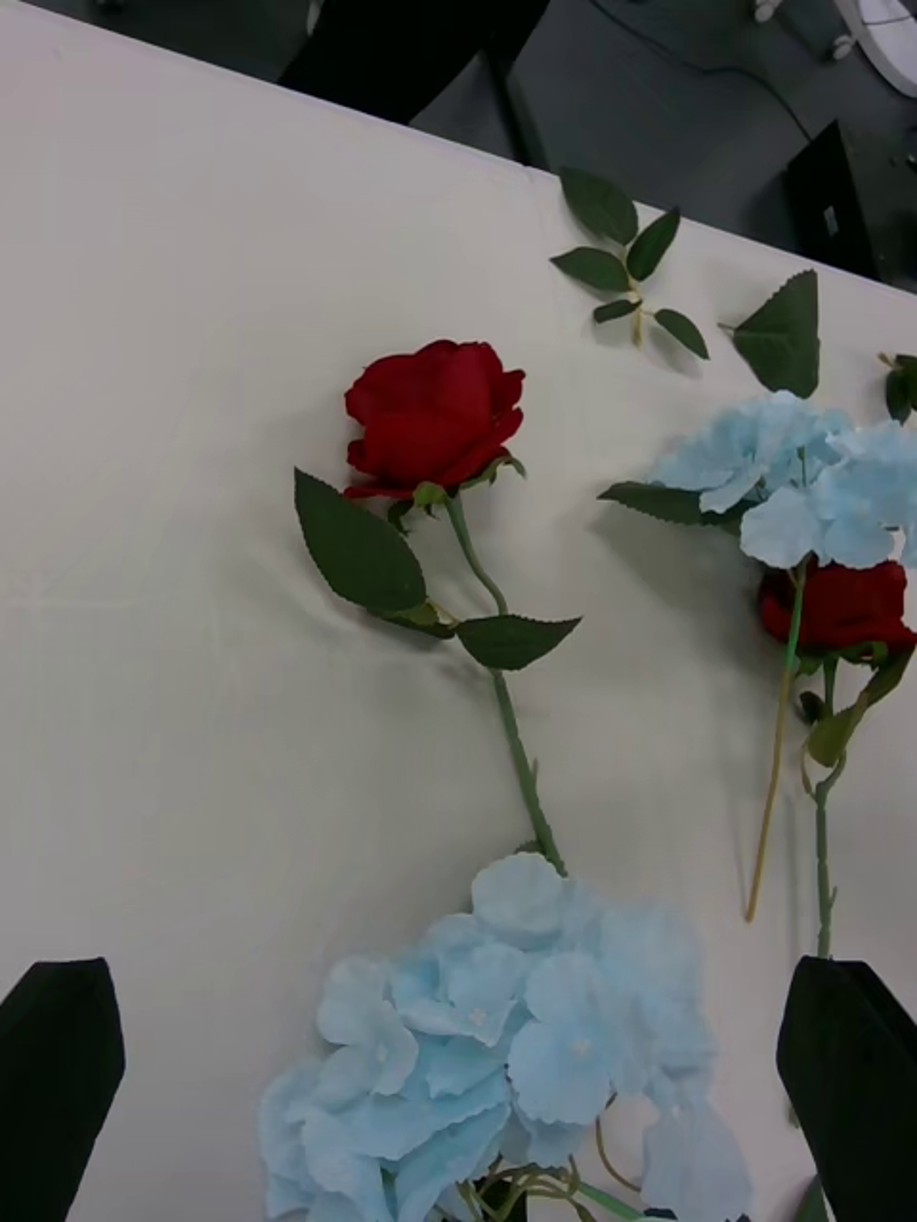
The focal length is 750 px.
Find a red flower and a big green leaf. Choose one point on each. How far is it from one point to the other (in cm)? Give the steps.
Red flower: pixel (447, 413), depth ≈ 30.5 cm
Big green leaf: pixel (362, 558), depth ≈ 31.1 cm
Gap across the image ≈ 6.9 cm
Depth gap = 31.1 - 30.5 = 0.6 cm
Distance = sqrt(gap across the image^2 + depth gap^2) = sqrt(6.9^2 + 0.6^2) = 6.9 cm
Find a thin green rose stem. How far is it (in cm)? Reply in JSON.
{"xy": [526, 778], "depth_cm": 35.0}
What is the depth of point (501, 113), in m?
1.68
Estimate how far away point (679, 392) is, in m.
0.49
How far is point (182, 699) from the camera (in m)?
0.29
